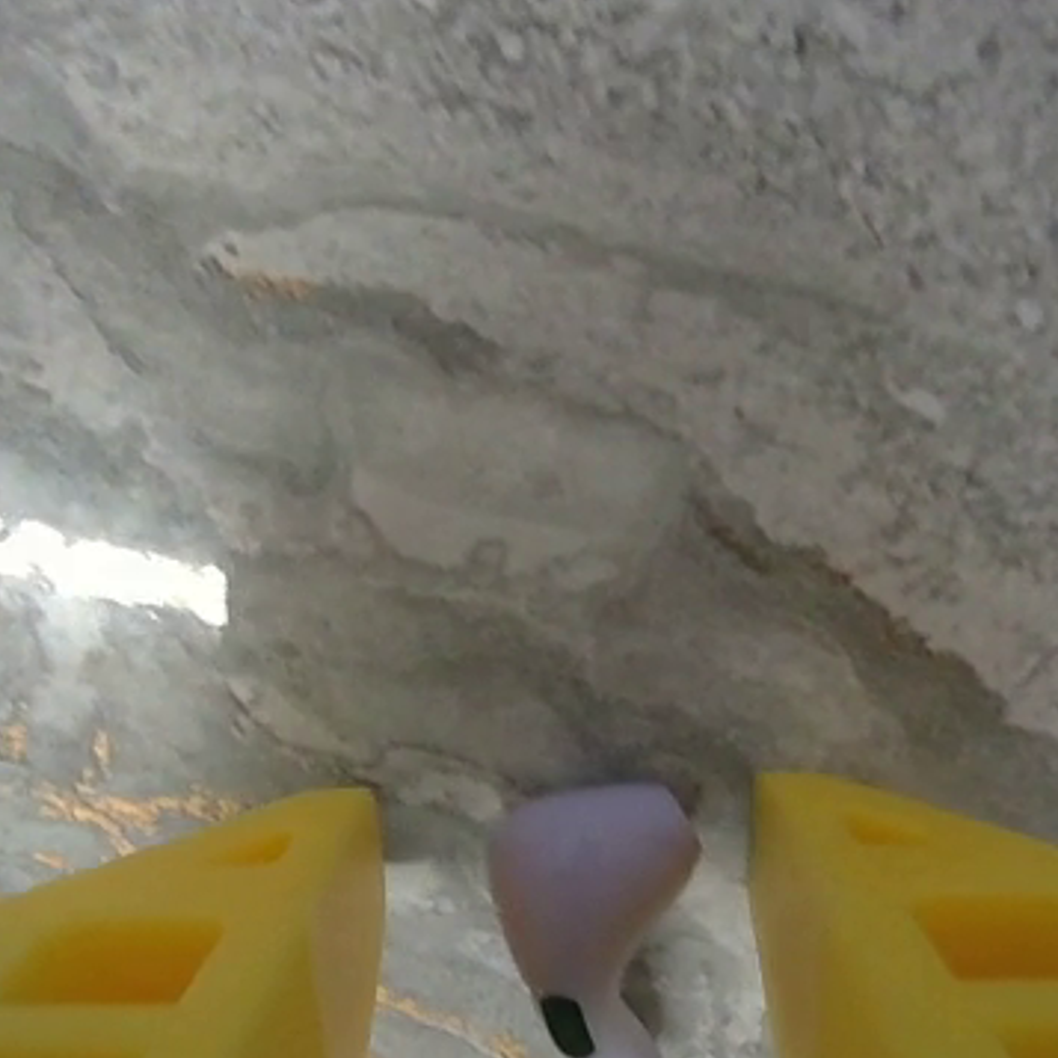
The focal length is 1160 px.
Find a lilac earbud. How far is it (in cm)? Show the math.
Location: (591, 866)
Endpoints: (561, 1049), (605, 786)
Size in the image = √((605 - 561)² + (1049 - 786)²) = 267 px
Real size ≈ 2.2 cm
Distance from the camera = focal length × real size / size in the image = 1160 × 2.2 / 267 = 9.6 cm
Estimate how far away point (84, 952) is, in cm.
7.1
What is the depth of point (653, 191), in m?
0.079
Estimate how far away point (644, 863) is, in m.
0.091
